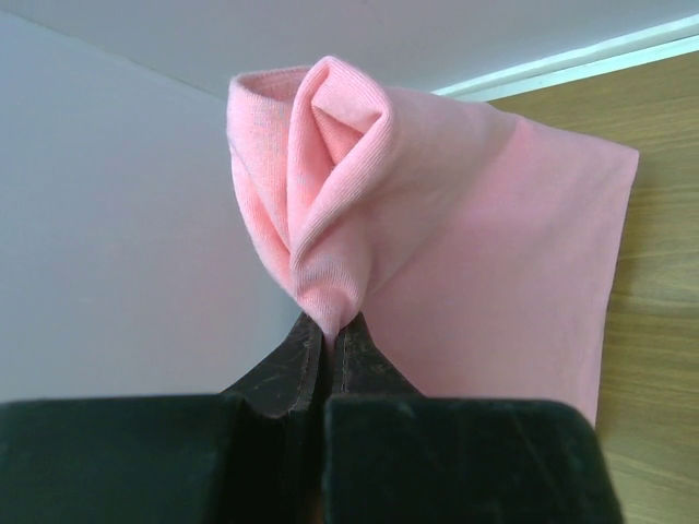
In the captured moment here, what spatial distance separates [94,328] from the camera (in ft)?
1.202

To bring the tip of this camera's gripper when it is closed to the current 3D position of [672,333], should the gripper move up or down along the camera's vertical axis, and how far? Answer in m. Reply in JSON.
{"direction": "down", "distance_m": 0.023}

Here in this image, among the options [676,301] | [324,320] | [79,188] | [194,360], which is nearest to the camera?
[324,320]

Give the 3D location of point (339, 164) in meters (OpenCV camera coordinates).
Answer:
(-0.004, -0.030, 0.122)

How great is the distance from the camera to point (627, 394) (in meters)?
0.270

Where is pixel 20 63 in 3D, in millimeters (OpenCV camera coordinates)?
(-255, -157, 325)

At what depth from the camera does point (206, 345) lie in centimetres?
44.2

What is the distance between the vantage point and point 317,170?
0.406 feet

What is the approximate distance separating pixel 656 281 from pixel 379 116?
238 millimetres

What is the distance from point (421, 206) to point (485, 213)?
0.056 metres

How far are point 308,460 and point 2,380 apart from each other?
1.222 feet

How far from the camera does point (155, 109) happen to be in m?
0.398

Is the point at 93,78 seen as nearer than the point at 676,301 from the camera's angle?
No

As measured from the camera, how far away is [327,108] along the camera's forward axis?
0.401 feet

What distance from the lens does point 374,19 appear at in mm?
301

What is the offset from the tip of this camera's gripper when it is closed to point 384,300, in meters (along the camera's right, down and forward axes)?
(0.018, -0.004, 0.008)

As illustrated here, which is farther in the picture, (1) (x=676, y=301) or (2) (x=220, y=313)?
(2) (x=220, y=313)

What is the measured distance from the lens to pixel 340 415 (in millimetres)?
34

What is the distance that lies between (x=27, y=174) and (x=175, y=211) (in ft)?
0.389

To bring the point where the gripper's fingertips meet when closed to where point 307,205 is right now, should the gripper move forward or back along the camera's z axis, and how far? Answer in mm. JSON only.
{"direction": "back", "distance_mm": 29}

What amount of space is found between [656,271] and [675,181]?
2.22 inches

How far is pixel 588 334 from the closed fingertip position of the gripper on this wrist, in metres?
0.190

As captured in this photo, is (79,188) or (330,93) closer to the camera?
(330,93)

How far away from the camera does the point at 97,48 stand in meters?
0.363

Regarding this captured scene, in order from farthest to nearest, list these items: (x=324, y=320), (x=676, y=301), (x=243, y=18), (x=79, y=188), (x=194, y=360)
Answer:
(x=194, y=360), (x=79, y=188), (x=243, y=18), (x=676, y=301), (x=324, y=320)

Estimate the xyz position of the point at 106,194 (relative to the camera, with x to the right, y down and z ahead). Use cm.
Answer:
(-21.5, -6.4, 37.0)

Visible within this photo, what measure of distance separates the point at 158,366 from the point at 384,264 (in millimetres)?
339
